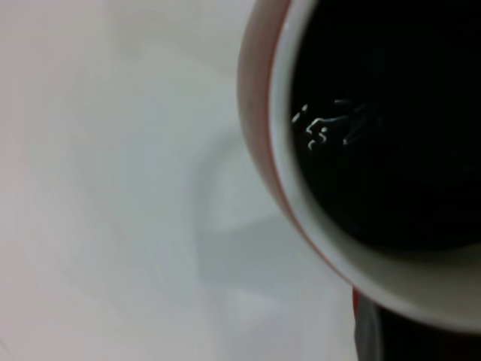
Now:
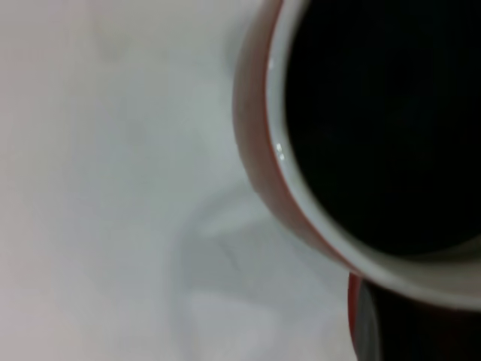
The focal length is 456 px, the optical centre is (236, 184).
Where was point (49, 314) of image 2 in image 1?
out of view
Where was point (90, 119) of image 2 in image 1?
out of view
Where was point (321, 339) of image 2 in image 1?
[180, 35]
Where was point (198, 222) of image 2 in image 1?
out of view
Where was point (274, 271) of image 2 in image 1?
out of view
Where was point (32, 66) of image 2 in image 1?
out of view
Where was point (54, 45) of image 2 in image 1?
out of view
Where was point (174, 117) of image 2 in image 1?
out of view
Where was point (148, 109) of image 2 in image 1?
out of view
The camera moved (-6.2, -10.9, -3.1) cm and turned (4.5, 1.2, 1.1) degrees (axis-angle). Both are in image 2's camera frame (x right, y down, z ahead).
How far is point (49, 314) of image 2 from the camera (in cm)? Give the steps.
Match in image 1: out of view, so can't triangulate
Depth ≈ 19.9 cm
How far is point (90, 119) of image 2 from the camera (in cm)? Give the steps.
Match in image 1: out of view, so can't triangulate
Depth ≈ 18.4 cm
